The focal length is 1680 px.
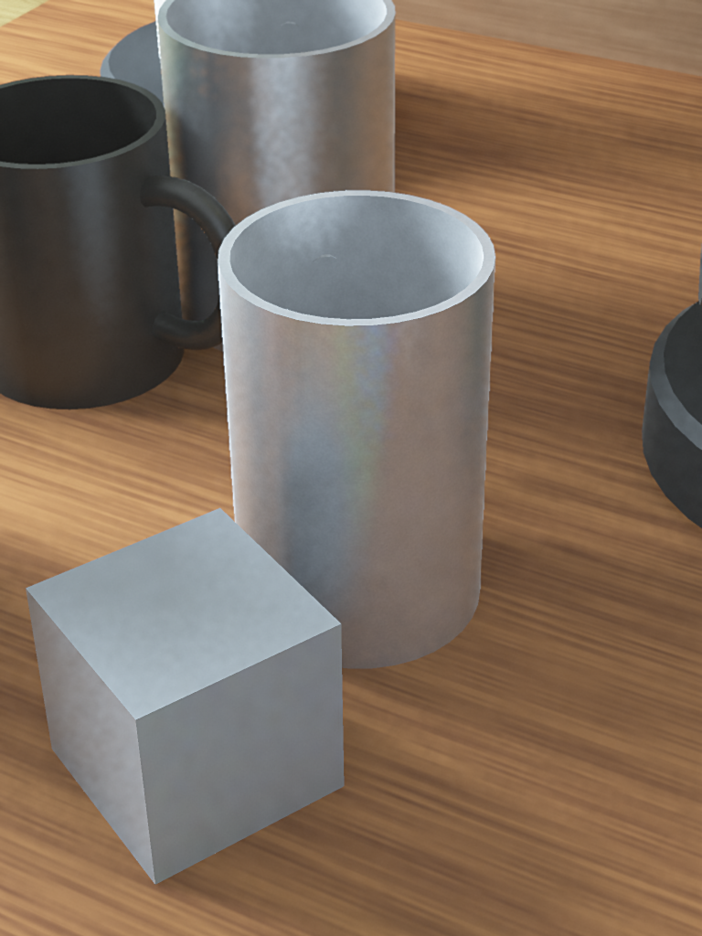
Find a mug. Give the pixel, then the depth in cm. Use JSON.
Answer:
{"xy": [363, 409], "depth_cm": 41.7}

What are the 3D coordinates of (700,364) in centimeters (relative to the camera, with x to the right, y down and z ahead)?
(11.1, -3.3, 53.0)

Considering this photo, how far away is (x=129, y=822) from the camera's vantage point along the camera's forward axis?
0.408m

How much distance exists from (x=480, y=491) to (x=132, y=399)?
0.164 m

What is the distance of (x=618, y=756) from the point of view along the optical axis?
44.1cm

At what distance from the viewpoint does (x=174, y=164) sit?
1.900ft

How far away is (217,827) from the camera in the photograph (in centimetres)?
41.1

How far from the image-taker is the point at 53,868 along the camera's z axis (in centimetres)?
41.2

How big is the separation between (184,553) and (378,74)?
208 mm

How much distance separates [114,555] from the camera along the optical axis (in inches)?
16.63

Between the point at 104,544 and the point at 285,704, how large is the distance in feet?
0.432

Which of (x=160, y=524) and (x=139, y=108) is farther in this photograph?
(x=139, y=108)

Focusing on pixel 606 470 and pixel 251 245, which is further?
pixel 606 470

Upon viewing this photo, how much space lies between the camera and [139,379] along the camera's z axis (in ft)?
1.898

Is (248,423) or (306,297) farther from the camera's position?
(306,297)

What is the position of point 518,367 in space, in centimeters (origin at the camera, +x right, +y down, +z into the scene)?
(5.9, -3.5, 59.4)

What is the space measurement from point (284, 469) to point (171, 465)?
0.395ft

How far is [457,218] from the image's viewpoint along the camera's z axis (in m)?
0.447
